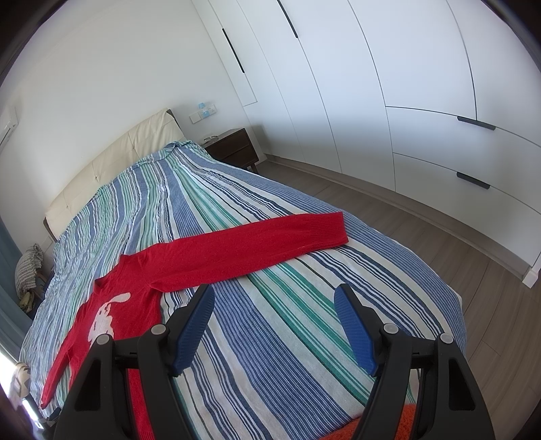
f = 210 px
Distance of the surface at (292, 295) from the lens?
22.5cm

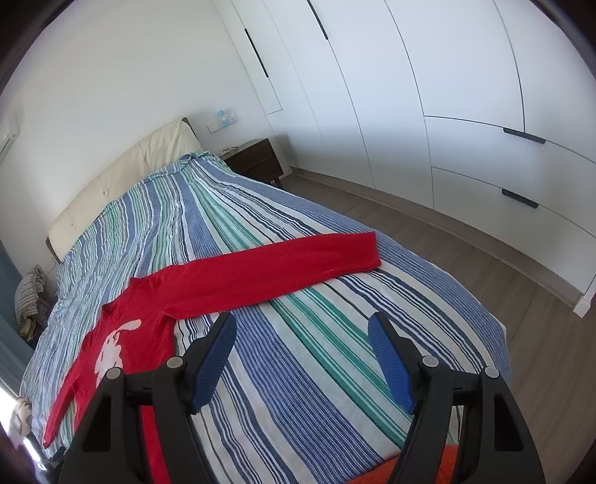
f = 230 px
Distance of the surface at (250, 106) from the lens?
168.7cm

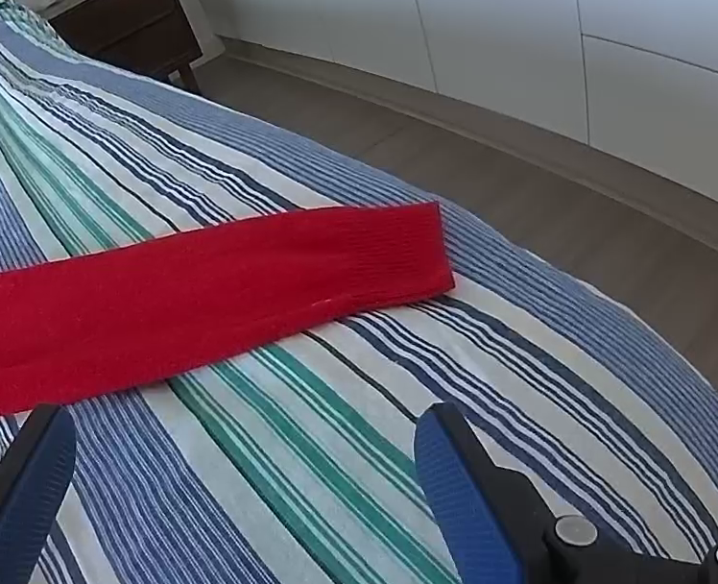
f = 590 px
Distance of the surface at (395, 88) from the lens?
136.3cm

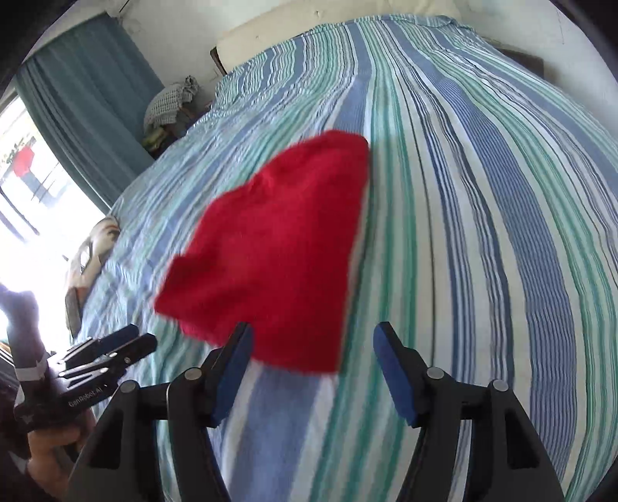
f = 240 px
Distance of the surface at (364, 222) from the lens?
19.9cm

